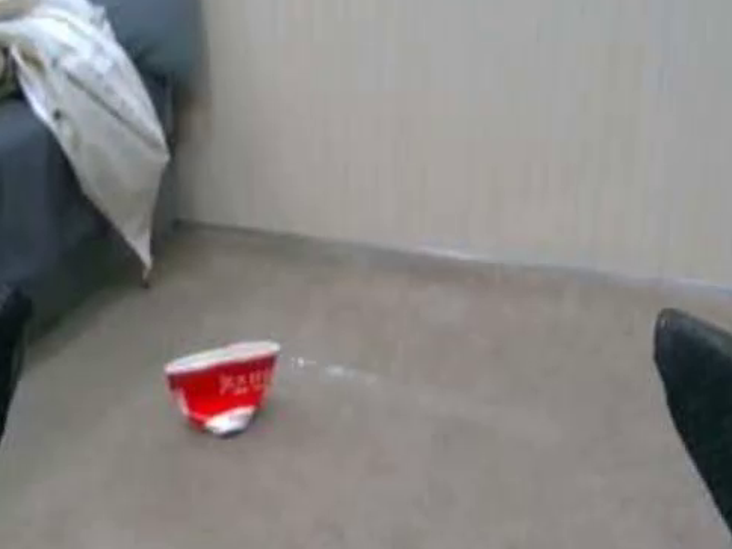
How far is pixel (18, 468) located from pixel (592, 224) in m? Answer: 1.02 m
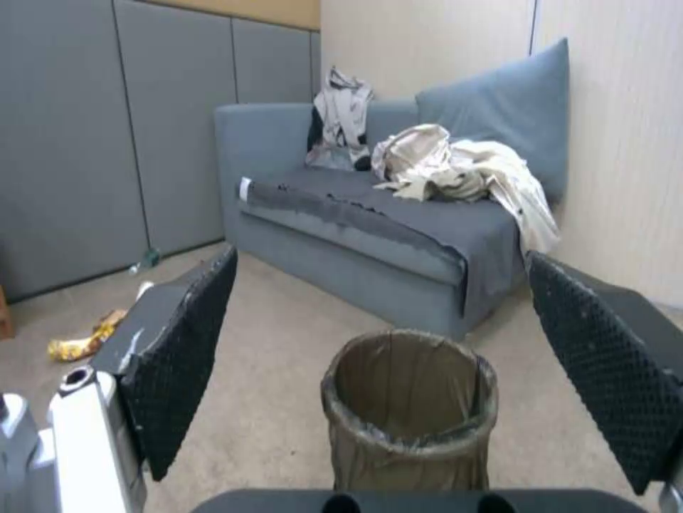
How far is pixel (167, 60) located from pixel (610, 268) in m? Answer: 2.06 m
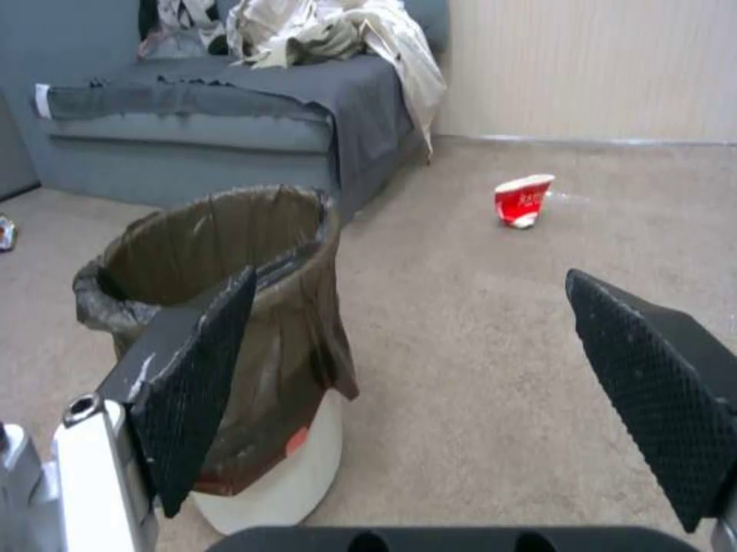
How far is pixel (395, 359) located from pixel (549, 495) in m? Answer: 0.27 m
